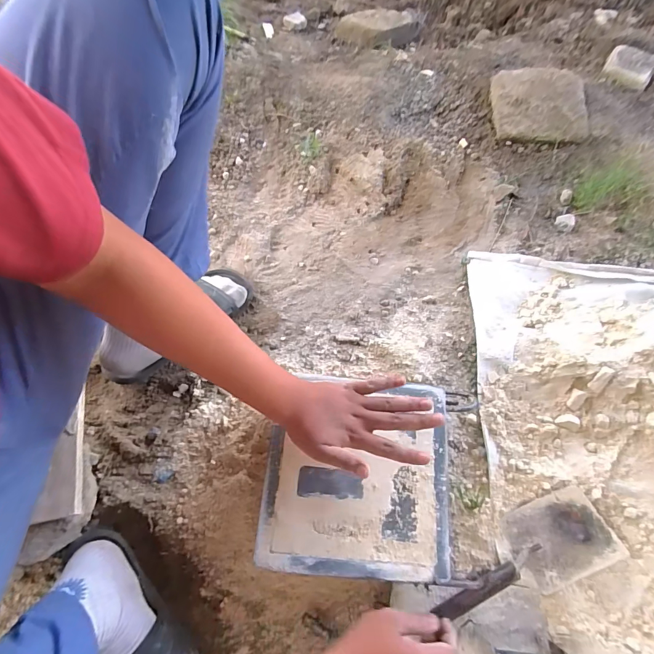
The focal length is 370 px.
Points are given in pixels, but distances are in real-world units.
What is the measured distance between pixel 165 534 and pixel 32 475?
0.244 m

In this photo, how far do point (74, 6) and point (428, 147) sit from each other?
0.718 meters

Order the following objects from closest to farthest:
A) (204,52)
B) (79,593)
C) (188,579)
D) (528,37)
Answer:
(204,52) < (79,593) < (188,579) < (528,37)

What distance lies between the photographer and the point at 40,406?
0.367m

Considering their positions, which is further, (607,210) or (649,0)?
(649,0)

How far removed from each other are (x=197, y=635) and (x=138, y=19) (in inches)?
28.27

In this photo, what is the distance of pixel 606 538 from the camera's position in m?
0.517

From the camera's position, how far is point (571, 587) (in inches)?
21.14

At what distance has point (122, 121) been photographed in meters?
0.314

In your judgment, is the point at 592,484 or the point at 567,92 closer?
the point at 592,484

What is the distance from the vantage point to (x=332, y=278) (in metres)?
0.731

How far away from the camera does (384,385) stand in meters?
0.466

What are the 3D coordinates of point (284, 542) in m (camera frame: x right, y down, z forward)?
(-0.052, 0.263, 0.447)

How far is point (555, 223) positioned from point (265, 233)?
0.618 metres

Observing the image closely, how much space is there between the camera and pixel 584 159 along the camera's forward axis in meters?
0.818

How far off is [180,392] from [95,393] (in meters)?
0.144

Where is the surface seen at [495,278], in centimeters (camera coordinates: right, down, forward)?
(33.2, -9.7, 72.2)

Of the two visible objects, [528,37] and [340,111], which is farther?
[528,37]

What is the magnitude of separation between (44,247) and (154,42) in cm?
19.7

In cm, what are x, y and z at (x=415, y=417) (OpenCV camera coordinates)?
(10.7, 10.9, 44.1)

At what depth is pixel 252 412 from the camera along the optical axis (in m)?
0.594

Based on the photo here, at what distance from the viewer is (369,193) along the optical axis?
80.0cm

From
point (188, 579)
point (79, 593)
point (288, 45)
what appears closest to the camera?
point (79, 593)
